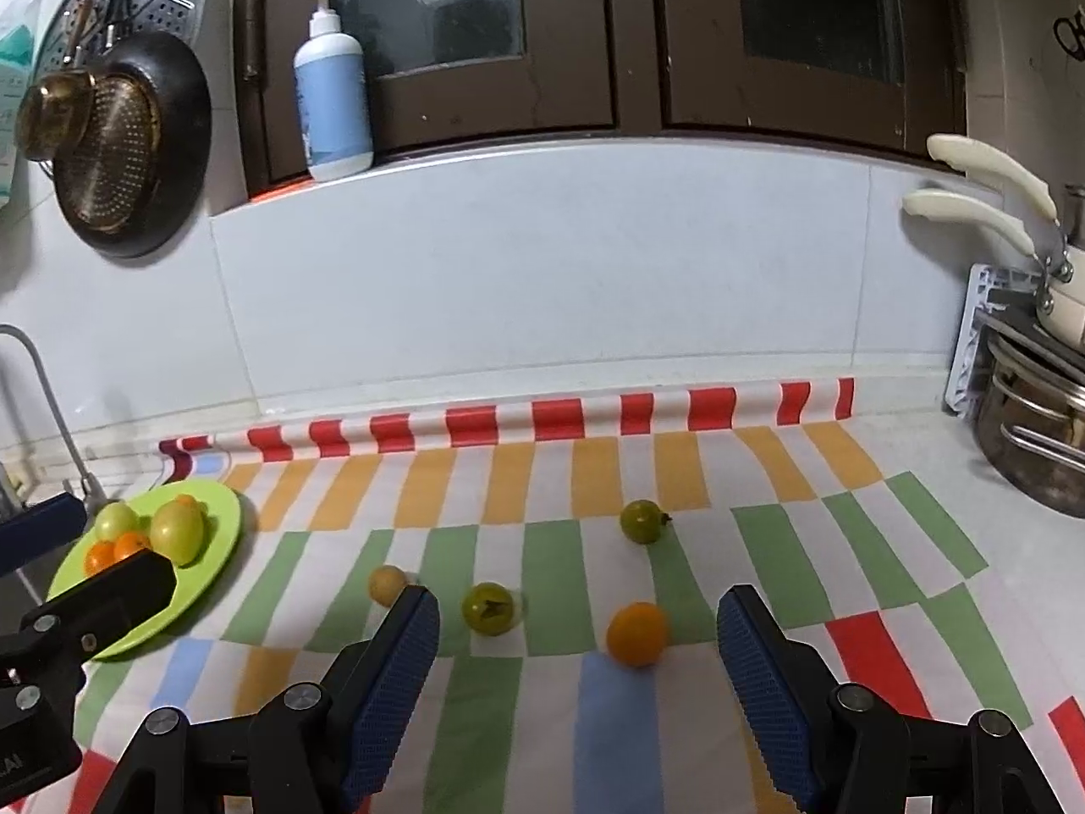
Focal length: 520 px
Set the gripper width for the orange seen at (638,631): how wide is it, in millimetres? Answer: 31 millimetres
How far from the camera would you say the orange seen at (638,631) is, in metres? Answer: 0.250 metres
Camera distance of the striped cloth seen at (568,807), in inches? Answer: 7.6 inches
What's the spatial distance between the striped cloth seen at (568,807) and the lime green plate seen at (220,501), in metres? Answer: 0.374 metres
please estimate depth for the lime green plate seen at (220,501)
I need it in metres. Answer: 0.375 metres
